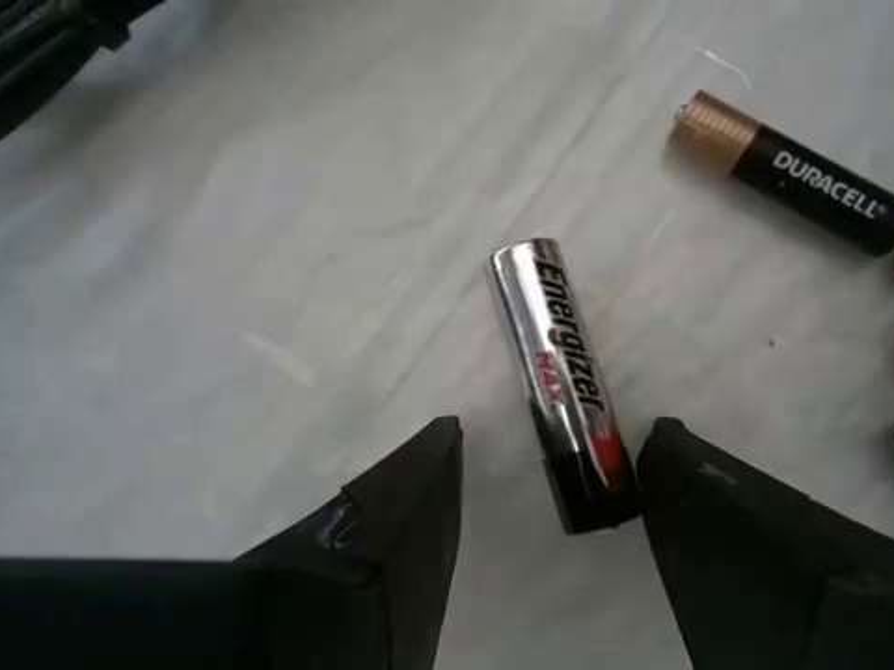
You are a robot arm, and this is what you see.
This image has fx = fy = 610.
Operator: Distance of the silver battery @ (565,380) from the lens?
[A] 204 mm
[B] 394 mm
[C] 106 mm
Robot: [C] 106 mm
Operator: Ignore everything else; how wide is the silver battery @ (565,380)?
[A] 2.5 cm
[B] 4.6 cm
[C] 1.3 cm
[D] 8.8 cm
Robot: [C] 1.3 cm
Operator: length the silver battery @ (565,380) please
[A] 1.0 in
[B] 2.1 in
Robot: [B] 2.1 in
